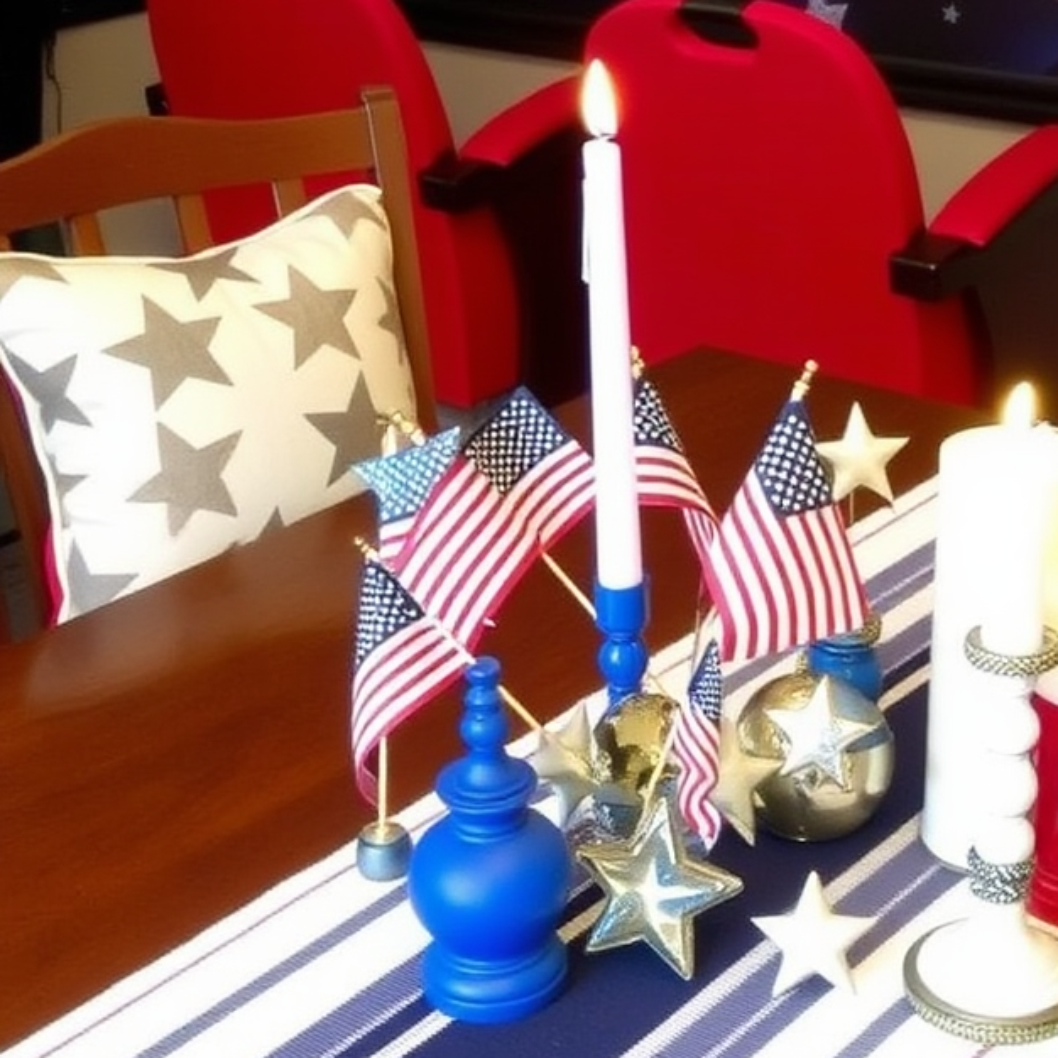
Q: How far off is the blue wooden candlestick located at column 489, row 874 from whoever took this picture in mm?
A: Estimated at 1173 millimetres.
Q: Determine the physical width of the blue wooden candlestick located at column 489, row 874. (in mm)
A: Best guess: 58 millimetres.
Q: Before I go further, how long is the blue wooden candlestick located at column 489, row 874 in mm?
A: 132 millimetres or so.
